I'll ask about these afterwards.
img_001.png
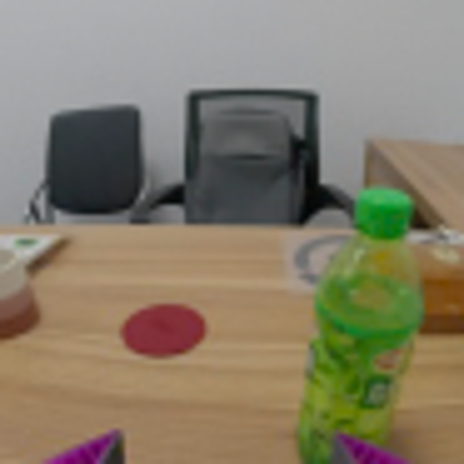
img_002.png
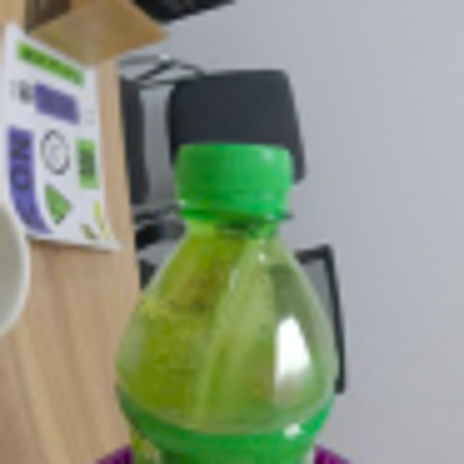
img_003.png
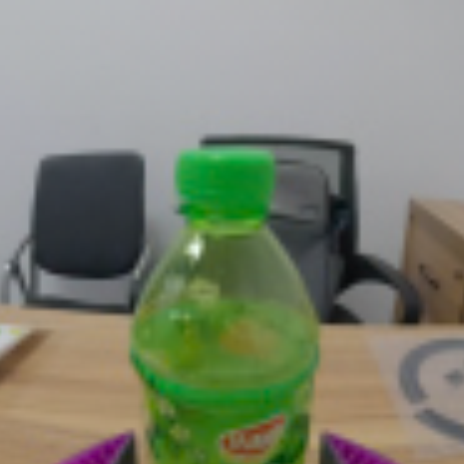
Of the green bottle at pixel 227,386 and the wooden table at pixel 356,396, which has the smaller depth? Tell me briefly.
Pretty sure it's the green bottle.
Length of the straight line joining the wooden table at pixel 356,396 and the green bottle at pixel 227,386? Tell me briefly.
Around 25.2 cm, point to point.
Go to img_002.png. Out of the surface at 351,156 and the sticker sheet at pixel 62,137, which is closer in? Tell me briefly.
Closer: the sticker sheet at pixel 62,137
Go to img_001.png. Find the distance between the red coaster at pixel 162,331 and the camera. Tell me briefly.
Maybe 43.8 cm.
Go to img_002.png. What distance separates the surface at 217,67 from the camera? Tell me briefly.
Somewhere near 151.6 cm.
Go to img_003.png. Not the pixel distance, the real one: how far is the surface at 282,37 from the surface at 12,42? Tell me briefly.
About 98.9 cm.
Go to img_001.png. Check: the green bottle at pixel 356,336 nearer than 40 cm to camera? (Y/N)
Y.
